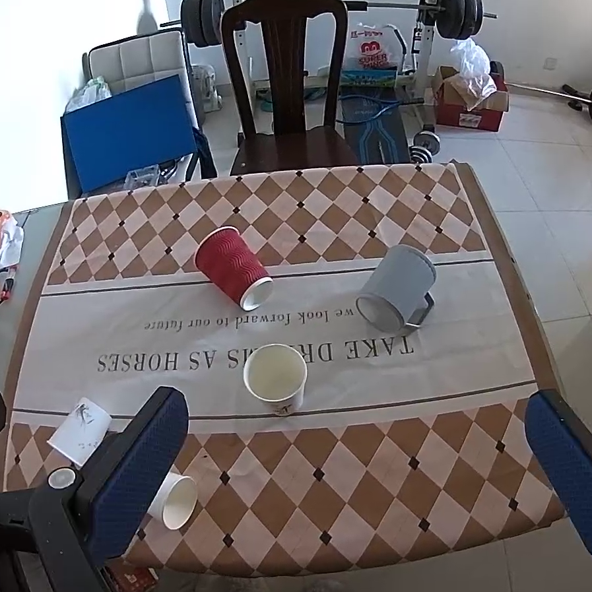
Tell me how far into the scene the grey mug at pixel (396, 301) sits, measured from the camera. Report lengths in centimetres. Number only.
54.5
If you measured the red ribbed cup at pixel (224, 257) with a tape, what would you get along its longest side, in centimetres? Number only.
13.0
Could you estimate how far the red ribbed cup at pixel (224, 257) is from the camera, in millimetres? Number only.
579
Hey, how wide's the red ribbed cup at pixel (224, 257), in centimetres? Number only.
7.6
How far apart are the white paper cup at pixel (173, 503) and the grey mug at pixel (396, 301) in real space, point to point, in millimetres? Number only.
400
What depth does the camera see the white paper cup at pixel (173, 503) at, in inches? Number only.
16.1
